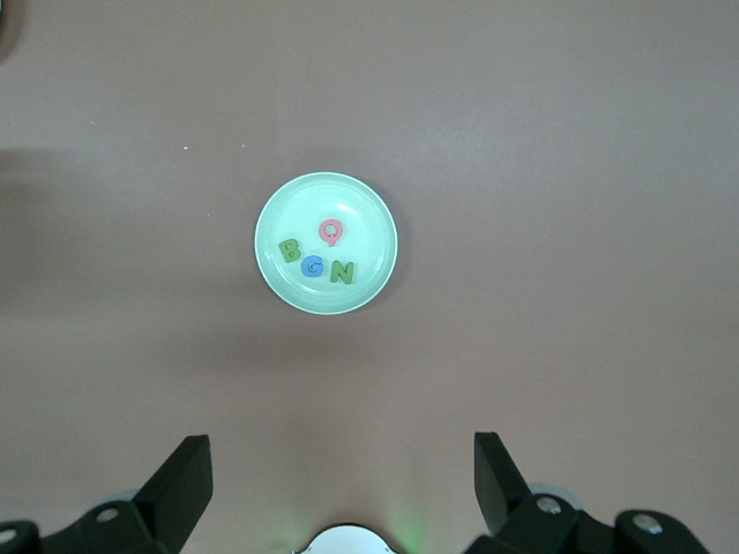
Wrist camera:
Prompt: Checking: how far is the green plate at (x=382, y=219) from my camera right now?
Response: Around 62.3 cm.

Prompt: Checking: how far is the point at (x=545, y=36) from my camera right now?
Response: Around 59.2 cm.

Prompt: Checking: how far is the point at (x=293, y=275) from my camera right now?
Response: Around 64.5 cm.

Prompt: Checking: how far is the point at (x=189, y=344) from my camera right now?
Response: Around 67.2 cm.

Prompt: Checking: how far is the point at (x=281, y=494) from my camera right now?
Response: Around 71.2 cm.

